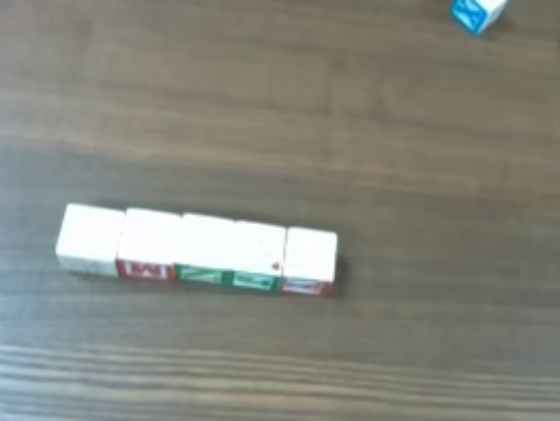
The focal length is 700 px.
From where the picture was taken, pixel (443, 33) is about 20.9 inches away.
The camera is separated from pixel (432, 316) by 17.2 inches.
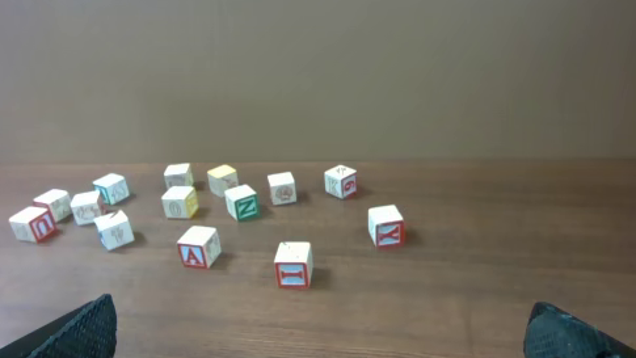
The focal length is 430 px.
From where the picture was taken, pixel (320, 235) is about 18.2 inches away.
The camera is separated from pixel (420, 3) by 20.3 inches.
